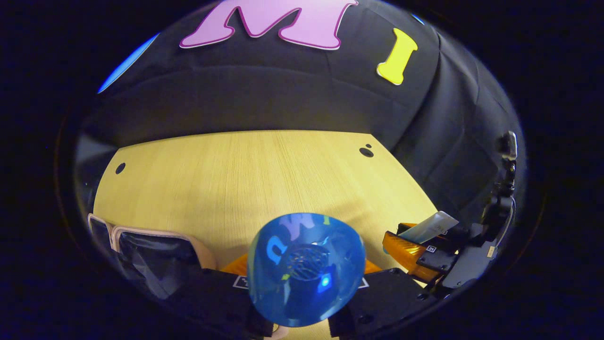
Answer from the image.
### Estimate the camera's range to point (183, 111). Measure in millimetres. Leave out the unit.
298

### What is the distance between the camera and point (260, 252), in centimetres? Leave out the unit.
6.7

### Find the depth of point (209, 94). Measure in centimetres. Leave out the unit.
29.2

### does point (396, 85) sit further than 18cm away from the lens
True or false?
True

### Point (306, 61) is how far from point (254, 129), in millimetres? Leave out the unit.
292

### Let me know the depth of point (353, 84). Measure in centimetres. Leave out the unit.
38.5

